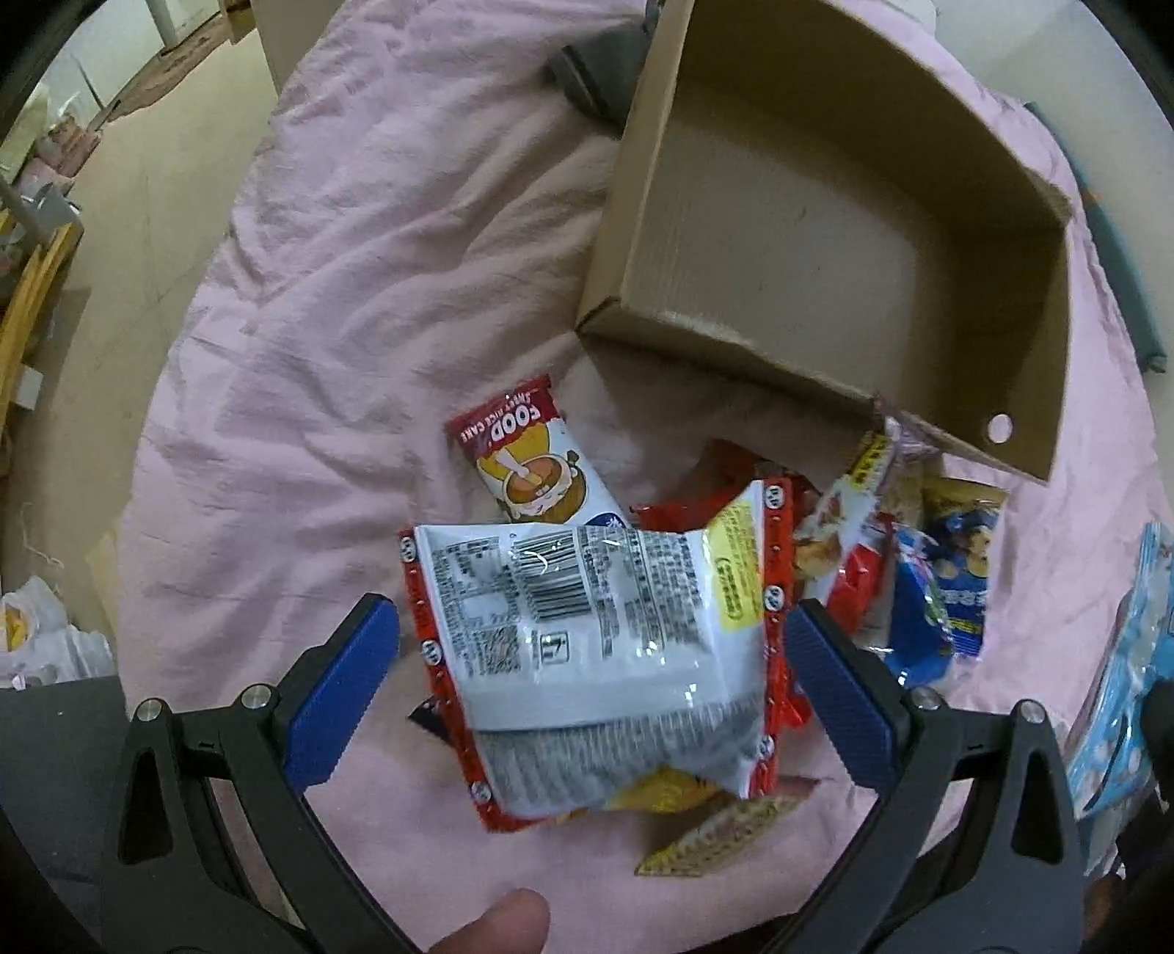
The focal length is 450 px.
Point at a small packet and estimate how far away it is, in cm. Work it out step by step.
Position in the image: (515, 439)
Edges: (494, 496), (581, 449)
Size in pixels = √((581 - 494)² + (496 - 449)²) = 99 px
Real size ≈ 3.6 cm
Distance = focal length × real size / size in pixels = 450 × 3.6 / 99 = 16.4 cm
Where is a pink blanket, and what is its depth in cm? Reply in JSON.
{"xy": [401, 263], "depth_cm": 17.8}
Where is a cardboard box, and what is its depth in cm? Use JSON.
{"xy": [813, 223], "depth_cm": 20.8}
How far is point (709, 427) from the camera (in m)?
0.198
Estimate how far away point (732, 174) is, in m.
0.197
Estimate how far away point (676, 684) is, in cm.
9.9
